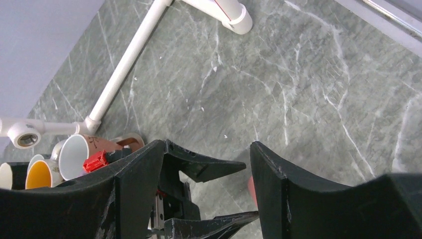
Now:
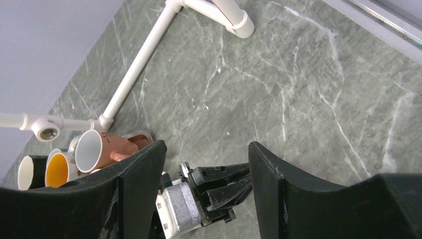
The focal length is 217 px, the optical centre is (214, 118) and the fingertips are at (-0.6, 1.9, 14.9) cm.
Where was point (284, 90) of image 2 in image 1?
[285, 90]
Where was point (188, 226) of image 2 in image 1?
out of view
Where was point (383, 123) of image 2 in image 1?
[392, 126]
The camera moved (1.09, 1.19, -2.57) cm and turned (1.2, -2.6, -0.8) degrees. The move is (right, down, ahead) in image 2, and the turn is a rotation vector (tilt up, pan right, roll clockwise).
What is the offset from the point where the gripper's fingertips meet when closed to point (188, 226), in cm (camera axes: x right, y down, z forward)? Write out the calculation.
Match in image 1: out of view, so can't triangulate
Depth by eye ≈ 20.2 cm
Right of the camera = (x - centre x) · depth / focal length = (188 - 214) · 20.2 / 217 = -2.4 cm
Down from the camera = (y - centre y) · depth / focal length = (226 - 118) · 20.2 / 217 = 10.1 cm
From the fingertips = (right, down, depth) - fingertips = (-2.4, 10.1, 20.2) - (-0.6, 1.9, 14.9) = (-1.8, 8.2, 5.3) cm
Between the fingers? no
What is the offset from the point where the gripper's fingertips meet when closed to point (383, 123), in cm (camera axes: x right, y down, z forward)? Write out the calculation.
Match in image 1: (392, 126)
Lens distortion: small
Corrected for the turn = (392, 126) rotated by (-1.2, 2.6, 0.8) degrees = (409, 134)
Disparity in x = 409 - 383 = 26 px
Pixels from centre = 409 - 214 = 195 px
Depth = (focal length · move right - pixels from centre · move ahead) / disparity = (217 · 1.09 - 195 · (-2.57)) / 26 = (236.53 - (-501.15)) / 26 = 737.68 / 26 = 28.4 cm
Right of the camera ≈ 22.5 cm
Down from the camera ≈ 0.7 cm
From the fingertips = (right, down, depth) - fingertips = (22.5, 0.7, 28.4) - (-0.6, 1.9, 14.9) = (23.1, -1.2, 13.5) cm
Between the fingers? no
